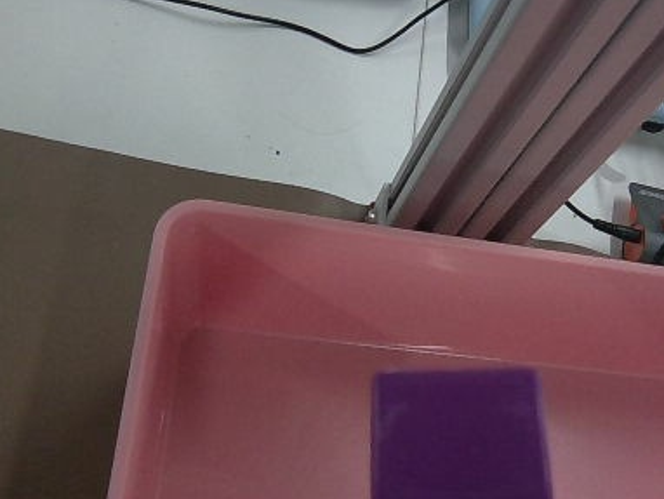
1. If I drew a straight line from the surface at (322, 437) to the surface at (619, 26), how long would it be, in centimetres?
20.9 cm
2. Identify whichever of the surface at (152, 291) and the surface at (172, 461) lies farther from the camera.
the surface at (172, 461)
3. what's the real distance the surface at (152, 291) to the surface at (172, 461)
In centimetres, please.
10.5 cm
4. how far is it the surface at (612, 449) to the surface at (65, 124)
In centimetres, please.
37.0 cm
5. The surface at (612, 449) is how far from the camera, in centimetres?
37.4 cm
6. i need the depth for the surface at (322, 437)
In centimetres, please.
35.1 cm
7. The surface at (65, 124) closer than the surface at (11, 261)? Reply YES or NO.
NO
8. Quick sanity check: the surface at (619, 26) more than 14 cm out from the camera? Reply YES or NO.
YES
